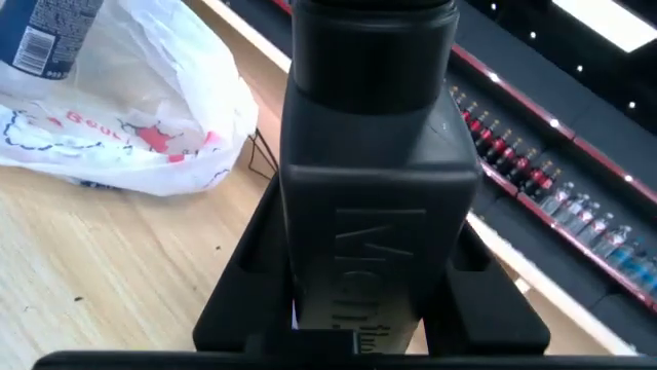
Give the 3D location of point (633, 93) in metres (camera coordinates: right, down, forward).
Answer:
(2.042, -0.629, 2.198)

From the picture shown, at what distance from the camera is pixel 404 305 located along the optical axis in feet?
0.273

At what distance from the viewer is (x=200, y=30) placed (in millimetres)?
406

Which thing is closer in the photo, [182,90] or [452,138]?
[452,138]

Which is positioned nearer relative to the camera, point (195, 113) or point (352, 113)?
point (352, 113)

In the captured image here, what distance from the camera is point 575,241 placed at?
74.15 inches

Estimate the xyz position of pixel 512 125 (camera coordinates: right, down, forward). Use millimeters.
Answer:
(1204, -397, 2148)

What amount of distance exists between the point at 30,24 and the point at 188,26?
6.16 inches

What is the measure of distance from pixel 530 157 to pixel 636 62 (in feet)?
3.197

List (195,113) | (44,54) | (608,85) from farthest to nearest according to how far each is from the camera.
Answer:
(608,85), (195,113), (44,54)

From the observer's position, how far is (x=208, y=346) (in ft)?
0.209

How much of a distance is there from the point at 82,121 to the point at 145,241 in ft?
0.542

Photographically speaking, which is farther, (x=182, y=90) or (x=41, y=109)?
(x=182, y=90)

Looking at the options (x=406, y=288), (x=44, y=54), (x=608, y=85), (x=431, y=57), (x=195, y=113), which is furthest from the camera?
(x=608, y=85)

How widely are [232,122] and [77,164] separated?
0.574ft

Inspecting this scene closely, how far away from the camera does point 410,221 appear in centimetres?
6.2

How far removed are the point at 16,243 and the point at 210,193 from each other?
0.209 m

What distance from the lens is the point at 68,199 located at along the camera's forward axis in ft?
0.842

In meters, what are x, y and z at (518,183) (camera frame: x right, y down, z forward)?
(1.178, -0.025, 2.036)

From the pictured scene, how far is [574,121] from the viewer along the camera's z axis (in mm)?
2194

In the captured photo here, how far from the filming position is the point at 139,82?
43.6cm

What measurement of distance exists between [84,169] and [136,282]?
0.097 metres

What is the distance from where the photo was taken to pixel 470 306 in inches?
2.75
